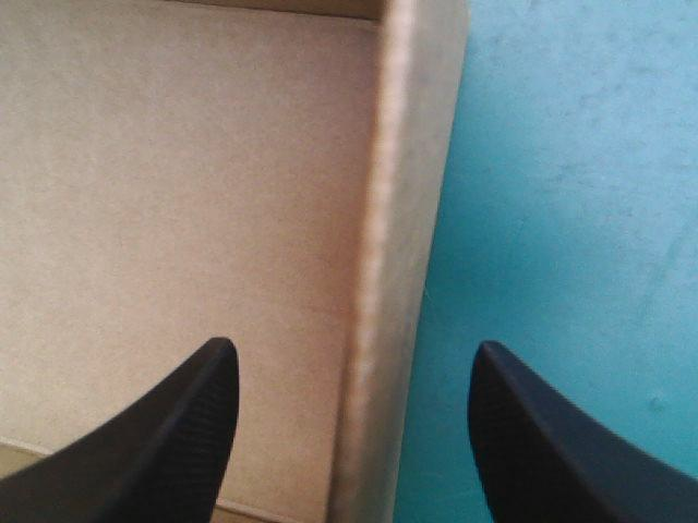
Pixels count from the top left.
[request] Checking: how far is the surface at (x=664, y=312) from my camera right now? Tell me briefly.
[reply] Around 158 mm.
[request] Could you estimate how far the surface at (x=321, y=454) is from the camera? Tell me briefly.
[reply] Looks like 194 mm.
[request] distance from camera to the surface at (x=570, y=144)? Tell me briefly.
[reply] Estimated at 155 mm.
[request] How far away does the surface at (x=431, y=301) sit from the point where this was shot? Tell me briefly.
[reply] Approximately 174 mm.
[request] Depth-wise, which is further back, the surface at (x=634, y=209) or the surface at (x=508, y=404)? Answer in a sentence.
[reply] The farther one is the surface at (x=634, y=209).
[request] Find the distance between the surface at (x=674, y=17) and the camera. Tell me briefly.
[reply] Around 143 mm.
